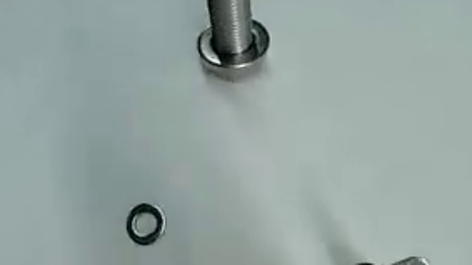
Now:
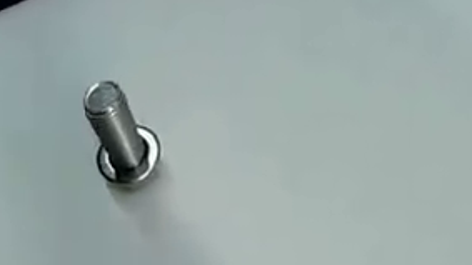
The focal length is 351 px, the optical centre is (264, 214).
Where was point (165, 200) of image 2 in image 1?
[266, 94]
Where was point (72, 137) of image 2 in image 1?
[161, 38]
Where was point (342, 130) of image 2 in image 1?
[447, 61]
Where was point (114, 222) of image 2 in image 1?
[206, 111]
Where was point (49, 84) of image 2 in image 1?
out of view
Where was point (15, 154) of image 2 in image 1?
[98, 44]
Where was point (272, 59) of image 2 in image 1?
out of view
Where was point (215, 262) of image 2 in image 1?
[318, 163]
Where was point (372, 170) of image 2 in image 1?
out of view
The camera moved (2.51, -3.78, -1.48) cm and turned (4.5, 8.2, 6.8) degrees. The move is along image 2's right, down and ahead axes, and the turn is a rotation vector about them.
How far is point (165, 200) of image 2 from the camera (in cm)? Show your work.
Same point in image 1: (266, 94)
Lens distortion: too large to triangulate
Estimated depth: about 18.9 cm
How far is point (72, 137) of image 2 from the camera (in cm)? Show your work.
Same point in image 1: (161, 38)
Lens distortion: too large to triangulate
Estimated depth: about 19.7 cm
